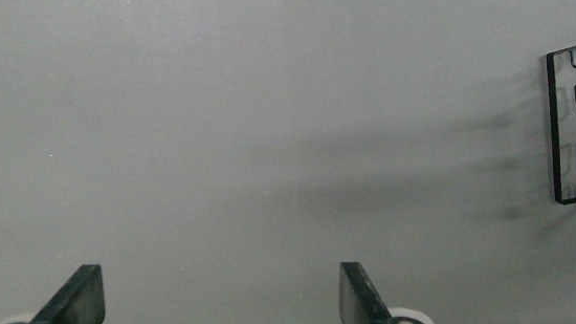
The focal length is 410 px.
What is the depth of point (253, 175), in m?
0.60
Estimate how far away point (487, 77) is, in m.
0.57
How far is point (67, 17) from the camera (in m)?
0.56
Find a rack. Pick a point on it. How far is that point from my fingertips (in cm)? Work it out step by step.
Where the fingertips would meet: pixel (222, 290), depth ~ 16.4 cm
Rack: pixel (563, 126), depth ~ 58.0 cm
Ahead = object depth - fingertip depth = 58.0 - 16.4 = 41.6 cm
Right of the fingertips ~ 46.6 cm
Down from the fingertips ~ -7.7 cm
Distance = sqrt(ahead**2 + right**2 + down**2) = sqrt(41.6**2 + 46.6**2 + (-7.7)**2) = 62.9 cm
